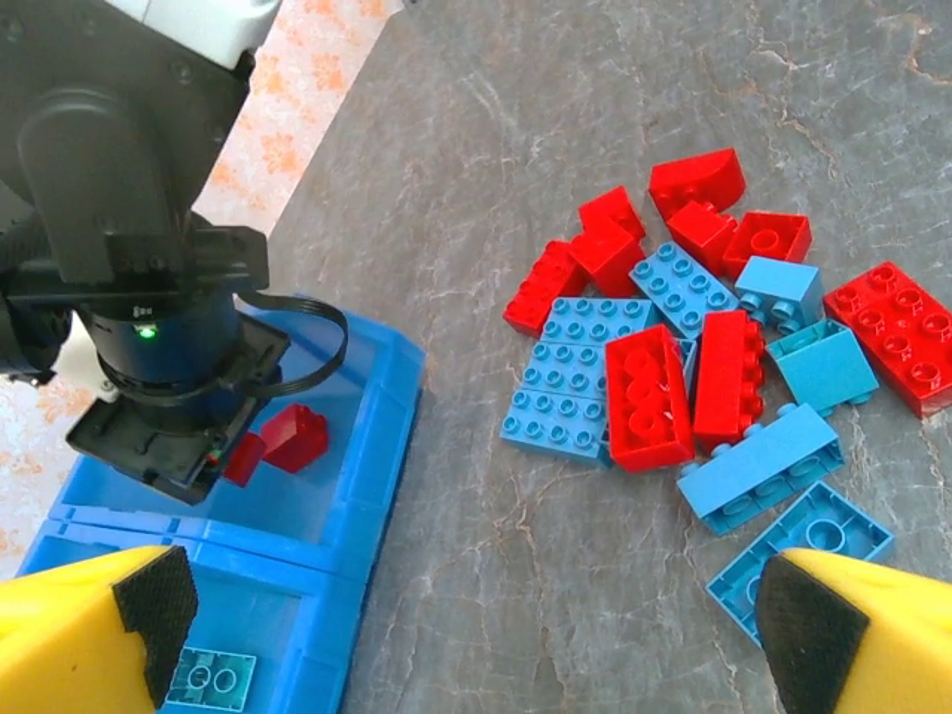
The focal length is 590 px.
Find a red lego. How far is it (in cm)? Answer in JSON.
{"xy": [900, 323], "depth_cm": 24.8}
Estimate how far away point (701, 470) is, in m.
0.251
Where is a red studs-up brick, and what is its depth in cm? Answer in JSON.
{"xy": [295, 438], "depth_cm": 42.4}
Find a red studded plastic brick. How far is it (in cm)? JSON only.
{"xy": [649, 417], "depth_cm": 26.4}
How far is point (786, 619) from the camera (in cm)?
8.7
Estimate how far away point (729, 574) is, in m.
0.241
